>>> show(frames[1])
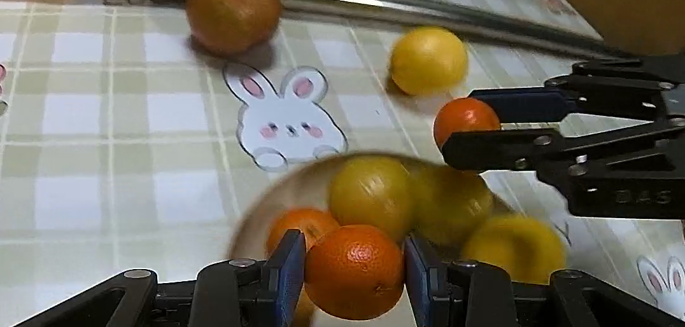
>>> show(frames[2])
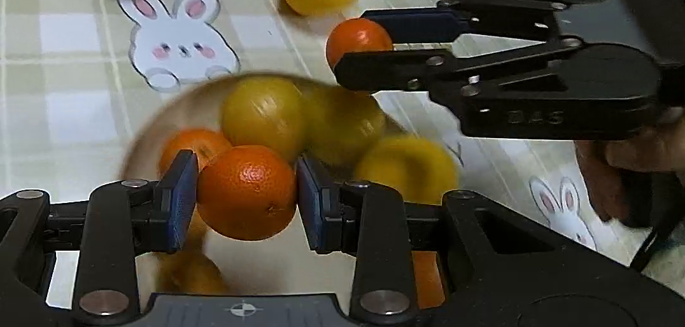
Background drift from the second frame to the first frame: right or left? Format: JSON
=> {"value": "right"}
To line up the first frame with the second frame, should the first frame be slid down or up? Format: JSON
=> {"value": "up"}
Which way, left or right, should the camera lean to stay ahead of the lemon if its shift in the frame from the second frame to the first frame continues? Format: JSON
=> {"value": "right"}
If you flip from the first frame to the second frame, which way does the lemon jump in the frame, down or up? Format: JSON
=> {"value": "up"}
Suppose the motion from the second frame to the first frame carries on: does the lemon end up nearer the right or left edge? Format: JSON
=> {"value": "right"}
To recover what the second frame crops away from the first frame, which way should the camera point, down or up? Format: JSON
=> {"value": "up"}
